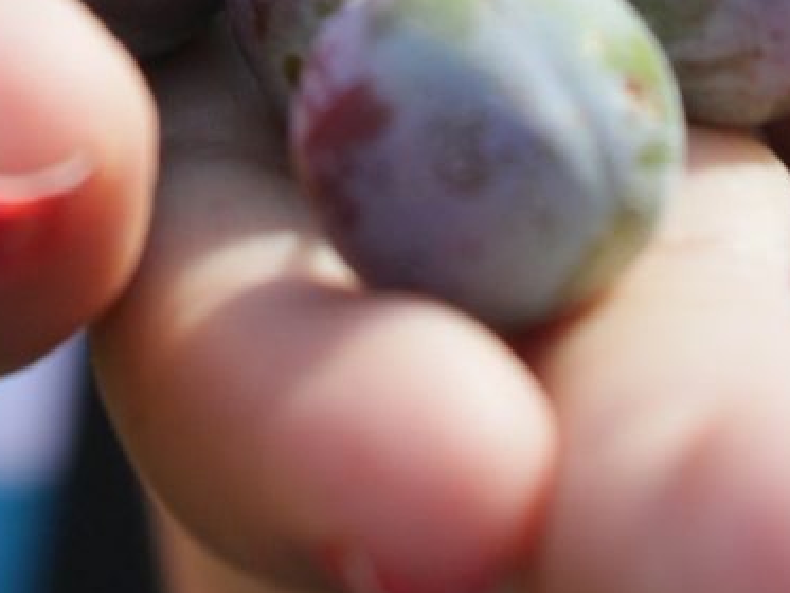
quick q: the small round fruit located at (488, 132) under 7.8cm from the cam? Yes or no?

No.

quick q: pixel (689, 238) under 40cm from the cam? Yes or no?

Yes.

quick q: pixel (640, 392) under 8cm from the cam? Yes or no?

No.

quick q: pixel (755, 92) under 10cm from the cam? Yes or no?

No.

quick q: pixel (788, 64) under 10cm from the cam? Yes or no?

No.

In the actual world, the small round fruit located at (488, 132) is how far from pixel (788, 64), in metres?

0.031

